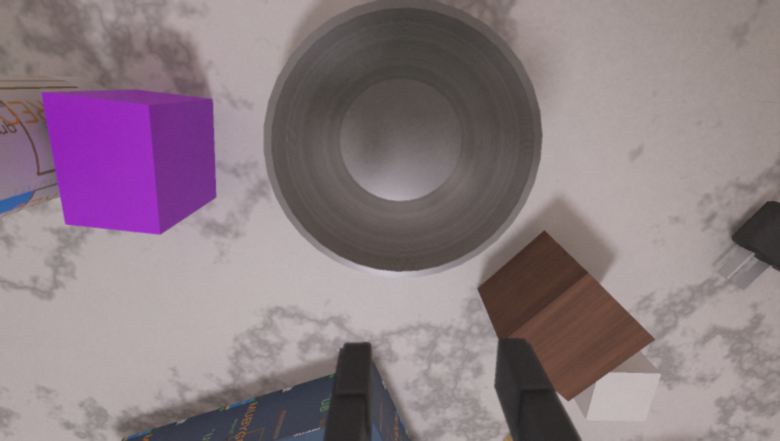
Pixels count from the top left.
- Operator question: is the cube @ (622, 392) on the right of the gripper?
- yes
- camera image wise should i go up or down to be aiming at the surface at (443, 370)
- down
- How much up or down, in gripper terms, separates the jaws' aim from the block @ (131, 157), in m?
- up: 0.046 m
